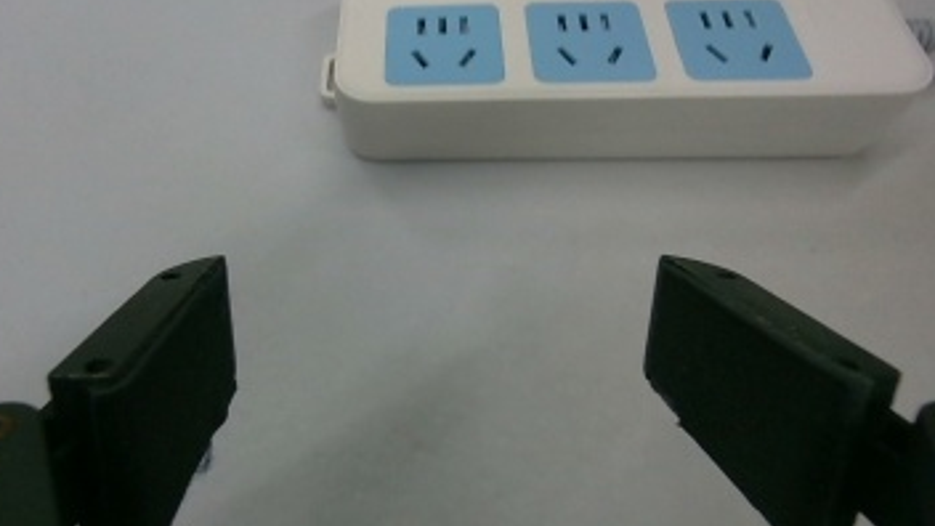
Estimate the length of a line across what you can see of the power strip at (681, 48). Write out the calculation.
True size ≈ 16.9 cm
Endpoints: (338, 51), (917, 46)
Size in the image = sqrt((917 - 338)^2 + (51 - 46)^2) = 579 px
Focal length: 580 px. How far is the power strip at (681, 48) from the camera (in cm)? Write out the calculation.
Distance from the camera = focal length * true size / size in the image = 580 * 16.9 / 579 = 16.9 cm
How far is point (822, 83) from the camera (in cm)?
15.9
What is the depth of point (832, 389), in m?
0.065
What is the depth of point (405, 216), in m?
0.178
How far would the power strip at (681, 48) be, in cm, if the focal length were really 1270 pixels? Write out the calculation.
Distance from the camera = focal length * true size / size in the image = 1270 * 16.9 / 579 = 37.1 cm
